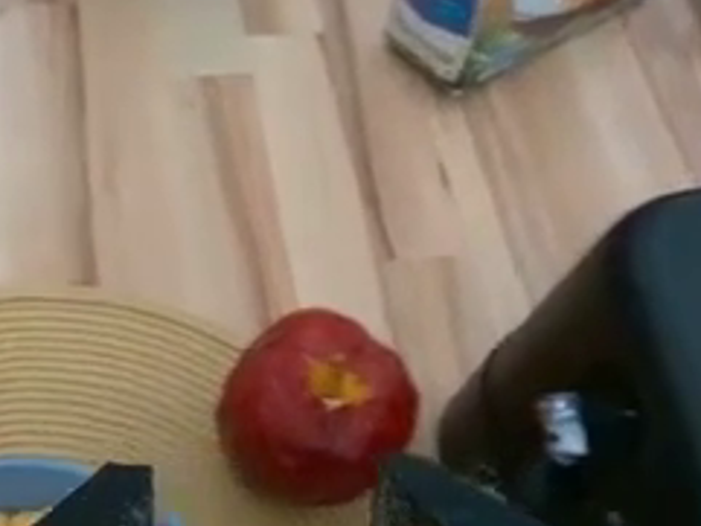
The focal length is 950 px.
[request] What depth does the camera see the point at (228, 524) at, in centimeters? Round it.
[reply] Looks like 39 centimeters.
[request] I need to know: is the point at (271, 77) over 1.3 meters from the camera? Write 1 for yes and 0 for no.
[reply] 0
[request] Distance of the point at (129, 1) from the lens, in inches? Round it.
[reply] About 21 inches.
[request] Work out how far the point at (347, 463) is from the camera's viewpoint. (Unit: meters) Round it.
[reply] It's about 0.35 meters away.
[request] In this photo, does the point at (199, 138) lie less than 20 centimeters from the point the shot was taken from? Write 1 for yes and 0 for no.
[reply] 0
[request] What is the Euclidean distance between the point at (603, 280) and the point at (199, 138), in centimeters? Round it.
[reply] Best guess: 26 centimeters.
